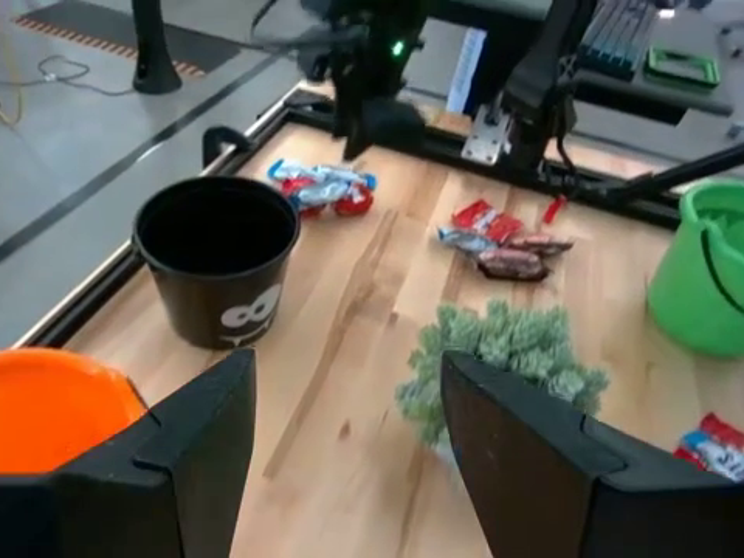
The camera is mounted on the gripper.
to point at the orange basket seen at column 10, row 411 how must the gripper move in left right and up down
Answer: Left: 20.4 cm, down: 13.4 cm
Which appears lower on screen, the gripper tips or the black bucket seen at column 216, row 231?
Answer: The gripper tips
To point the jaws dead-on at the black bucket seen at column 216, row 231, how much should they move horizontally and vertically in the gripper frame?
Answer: Left: 10.5 cm, down: 7.4 cm
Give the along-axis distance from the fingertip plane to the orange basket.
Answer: 18.0 cm
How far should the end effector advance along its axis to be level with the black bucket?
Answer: 42.0 cm
